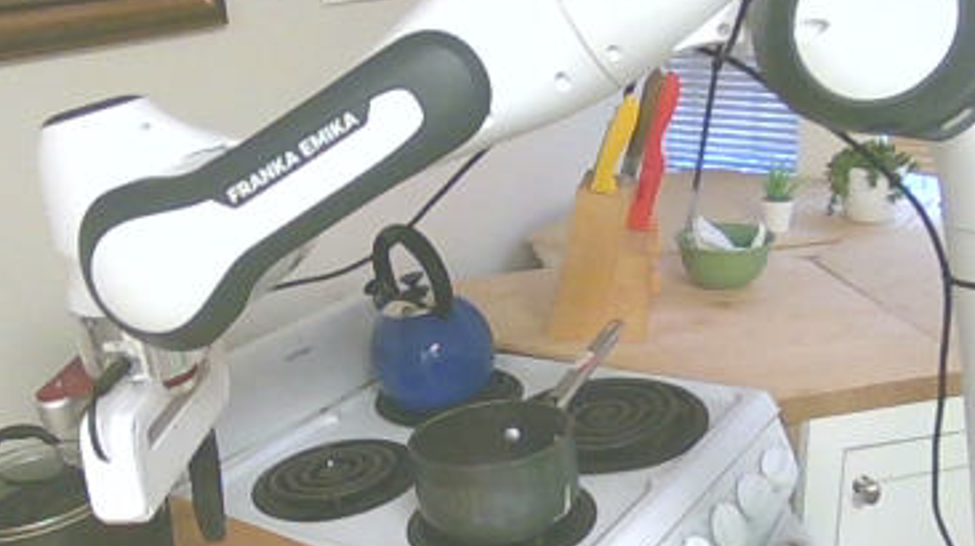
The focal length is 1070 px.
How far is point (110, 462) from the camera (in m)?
0.679
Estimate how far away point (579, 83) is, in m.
0.572
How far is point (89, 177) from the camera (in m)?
0.664
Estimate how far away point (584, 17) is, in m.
0.549
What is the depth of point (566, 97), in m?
0.577
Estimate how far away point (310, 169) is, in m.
0.560
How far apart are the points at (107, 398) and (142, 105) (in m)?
0.187
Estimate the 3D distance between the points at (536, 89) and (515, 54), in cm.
2.2
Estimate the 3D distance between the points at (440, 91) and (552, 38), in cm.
6.6
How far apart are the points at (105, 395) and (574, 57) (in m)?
0.355
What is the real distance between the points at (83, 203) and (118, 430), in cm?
14.3
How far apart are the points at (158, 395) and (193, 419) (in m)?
0.066
